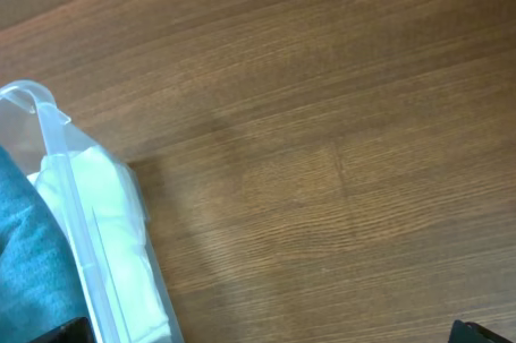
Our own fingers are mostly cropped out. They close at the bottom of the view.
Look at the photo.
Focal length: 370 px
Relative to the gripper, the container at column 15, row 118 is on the left.
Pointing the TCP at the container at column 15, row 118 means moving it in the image up.
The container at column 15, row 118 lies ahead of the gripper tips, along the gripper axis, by 0.206m.
